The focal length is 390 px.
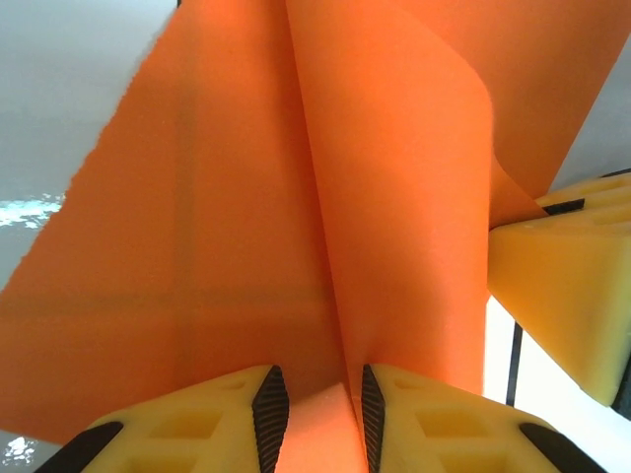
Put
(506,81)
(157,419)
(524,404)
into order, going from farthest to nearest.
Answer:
(524,404) > (506,81) > (157,419)

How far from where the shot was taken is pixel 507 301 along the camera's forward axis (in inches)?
3.78

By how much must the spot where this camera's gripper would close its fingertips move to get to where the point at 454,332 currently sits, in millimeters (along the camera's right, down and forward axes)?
(33, -11, 2)

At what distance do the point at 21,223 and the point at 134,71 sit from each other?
3.5cm

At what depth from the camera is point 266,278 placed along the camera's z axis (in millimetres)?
87

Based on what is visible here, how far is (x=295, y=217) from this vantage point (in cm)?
8.8

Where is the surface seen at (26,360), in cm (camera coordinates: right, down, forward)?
(-5.5, 2.3, 7.4)

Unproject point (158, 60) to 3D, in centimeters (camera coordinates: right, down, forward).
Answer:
(-3.0, -3.5, 7.5)

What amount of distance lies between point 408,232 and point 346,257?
1.5 centimetres

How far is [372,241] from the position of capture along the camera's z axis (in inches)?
3.48

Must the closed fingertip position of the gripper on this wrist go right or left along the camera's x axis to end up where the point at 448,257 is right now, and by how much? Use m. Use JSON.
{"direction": "right", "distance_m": 0.030}

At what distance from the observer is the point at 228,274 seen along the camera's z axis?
84 millimetres

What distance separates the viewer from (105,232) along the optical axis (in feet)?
0.247

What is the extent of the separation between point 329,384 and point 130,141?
0.071 metres

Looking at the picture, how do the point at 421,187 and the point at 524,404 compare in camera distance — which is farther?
the point at 524,404

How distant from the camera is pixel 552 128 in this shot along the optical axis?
0.116 meters

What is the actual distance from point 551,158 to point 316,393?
97 mm

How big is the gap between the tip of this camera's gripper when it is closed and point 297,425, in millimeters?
13

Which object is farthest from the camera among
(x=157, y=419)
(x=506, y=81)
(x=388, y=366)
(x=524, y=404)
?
(x=524, y=404)

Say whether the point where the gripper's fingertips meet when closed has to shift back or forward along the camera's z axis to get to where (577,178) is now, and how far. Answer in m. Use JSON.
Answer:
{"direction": "forward", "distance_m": 0.030}

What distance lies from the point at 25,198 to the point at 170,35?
0.041 metres

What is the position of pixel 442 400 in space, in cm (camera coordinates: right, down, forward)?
(2.3, 3.0, 7.1)

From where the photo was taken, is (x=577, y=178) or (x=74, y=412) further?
(x=577, y=178)

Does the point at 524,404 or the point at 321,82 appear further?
the point at 524,404

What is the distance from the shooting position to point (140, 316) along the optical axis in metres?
0.079

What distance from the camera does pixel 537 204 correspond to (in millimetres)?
103
